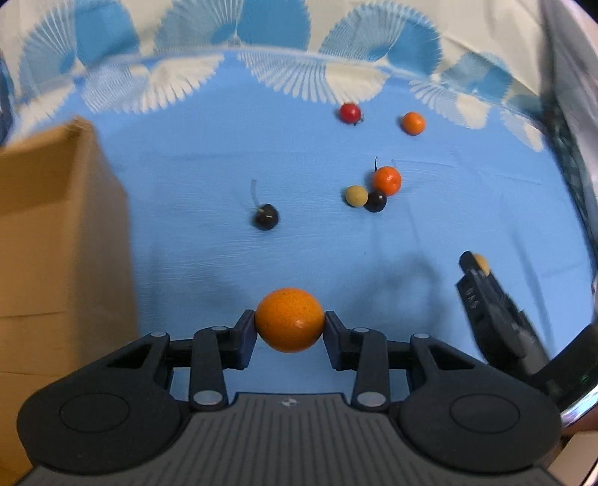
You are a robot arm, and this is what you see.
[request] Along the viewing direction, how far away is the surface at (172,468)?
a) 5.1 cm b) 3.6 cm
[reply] b
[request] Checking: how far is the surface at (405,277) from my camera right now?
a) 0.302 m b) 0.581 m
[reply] a
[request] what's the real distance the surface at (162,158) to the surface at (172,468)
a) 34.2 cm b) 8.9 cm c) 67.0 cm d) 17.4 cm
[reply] a
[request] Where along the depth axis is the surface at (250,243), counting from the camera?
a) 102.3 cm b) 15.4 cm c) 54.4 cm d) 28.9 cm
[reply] d
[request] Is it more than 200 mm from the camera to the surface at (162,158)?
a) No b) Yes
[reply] b
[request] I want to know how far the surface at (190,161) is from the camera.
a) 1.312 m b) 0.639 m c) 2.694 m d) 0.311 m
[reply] d
